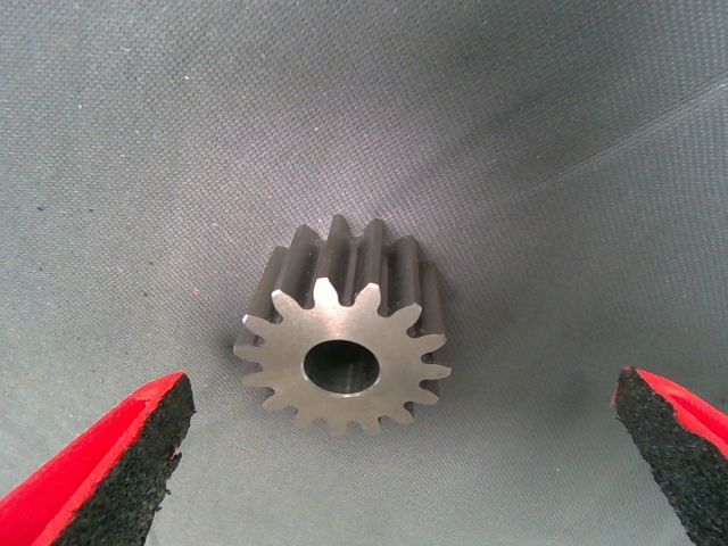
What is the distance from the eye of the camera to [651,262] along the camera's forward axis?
0.314ft

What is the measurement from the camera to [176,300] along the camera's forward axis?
10.6 centimetres

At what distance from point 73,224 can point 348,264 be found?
0.206 feet

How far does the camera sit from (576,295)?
101 millimetres

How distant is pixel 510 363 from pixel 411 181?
0.056 meters

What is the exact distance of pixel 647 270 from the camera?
0.097 meters

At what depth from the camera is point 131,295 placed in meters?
0.106

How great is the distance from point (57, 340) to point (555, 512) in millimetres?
168

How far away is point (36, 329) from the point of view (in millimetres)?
112

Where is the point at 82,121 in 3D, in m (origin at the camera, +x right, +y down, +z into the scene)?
(-0.054, -0.031, 0.083)

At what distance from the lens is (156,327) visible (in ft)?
0.364

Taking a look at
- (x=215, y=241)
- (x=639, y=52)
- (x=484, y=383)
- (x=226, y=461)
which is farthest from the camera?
(x=226, y=461)

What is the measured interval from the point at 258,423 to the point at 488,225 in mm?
88

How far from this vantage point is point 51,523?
0.057 metres

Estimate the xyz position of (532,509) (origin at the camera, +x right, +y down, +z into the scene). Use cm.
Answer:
(5.9, 8.0, 15.3)

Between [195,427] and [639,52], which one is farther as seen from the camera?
[195,427]

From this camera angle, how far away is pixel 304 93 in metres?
0.079

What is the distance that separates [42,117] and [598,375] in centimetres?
13.9

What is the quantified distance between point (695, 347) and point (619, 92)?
7.1 centimetres

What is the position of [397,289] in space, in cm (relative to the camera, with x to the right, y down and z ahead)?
(0.6, 0.2, 8.1)

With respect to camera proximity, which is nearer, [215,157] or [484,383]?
[215,157]

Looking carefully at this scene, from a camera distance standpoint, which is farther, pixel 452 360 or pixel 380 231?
pixel 452 360

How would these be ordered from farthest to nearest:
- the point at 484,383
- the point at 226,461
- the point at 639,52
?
1. the point at 226,461
2. the point at 484,383
3. the point at 639,52
